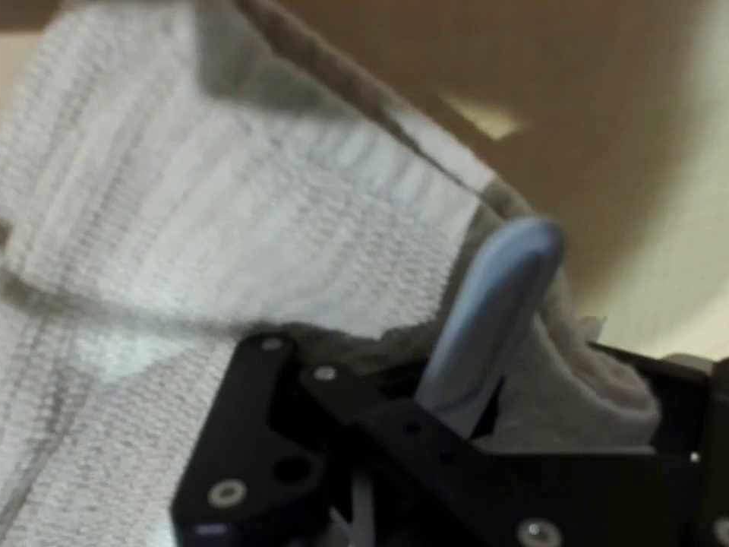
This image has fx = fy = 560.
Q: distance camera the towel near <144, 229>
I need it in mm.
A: Depth: 124 mm.
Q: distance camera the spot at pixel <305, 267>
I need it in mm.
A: Depth: 134 mm.
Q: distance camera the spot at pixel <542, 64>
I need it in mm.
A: Depth: 149 mm.
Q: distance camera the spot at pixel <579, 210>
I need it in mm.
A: Depth: 176 mm.
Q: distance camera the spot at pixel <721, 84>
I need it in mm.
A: Depth: 176 mm.
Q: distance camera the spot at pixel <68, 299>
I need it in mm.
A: Depth: 124 mm.
